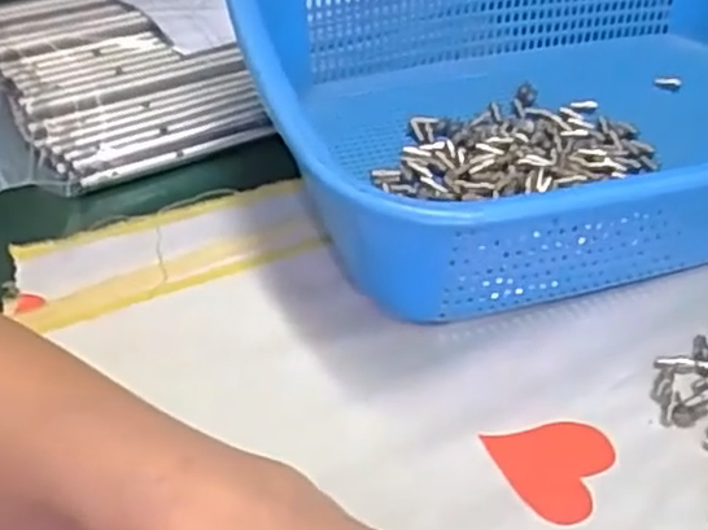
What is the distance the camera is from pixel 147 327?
326 mm

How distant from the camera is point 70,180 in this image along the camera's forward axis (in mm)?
389

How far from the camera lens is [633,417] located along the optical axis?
0.285 metres

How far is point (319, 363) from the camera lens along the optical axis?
31.0 centimetres

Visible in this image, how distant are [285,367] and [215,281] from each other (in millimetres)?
53

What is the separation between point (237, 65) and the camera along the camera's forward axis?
1.428ft

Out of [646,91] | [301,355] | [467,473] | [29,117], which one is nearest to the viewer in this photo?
[467,473]

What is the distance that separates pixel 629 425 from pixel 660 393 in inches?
0.72

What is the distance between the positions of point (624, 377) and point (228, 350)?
0.142 meters

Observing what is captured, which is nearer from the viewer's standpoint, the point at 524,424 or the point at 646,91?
the point at 524,424

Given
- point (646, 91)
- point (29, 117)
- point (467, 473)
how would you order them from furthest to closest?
point (646, 91), point (29, 117), point (467, 473)

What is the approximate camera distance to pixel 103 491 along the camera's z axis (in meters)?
0.207

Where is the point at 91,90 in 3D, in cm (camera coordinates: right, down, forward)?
(-12.2, -8.3, 42.5)

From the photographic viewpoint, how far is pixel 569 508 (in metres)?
0.258

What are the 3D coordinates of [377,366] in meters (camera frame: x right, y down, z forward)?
(0.009, 0.036, 0.308)

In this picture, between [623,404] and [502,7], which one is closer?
[623,404]

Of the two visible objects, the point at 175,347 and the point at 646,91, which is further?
the point at 646,91

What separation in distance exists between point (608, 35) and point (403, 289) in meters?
0.230

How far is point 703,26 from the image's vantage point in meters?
0.456

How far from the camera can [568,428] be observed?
0.924 ft

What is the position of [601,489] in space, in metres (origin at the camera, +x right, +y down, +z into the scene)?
(0.078, 0.071, 0.263)

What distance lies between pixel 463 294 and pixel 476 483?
7.5 cm

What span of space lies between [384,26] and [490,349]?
0.637ft
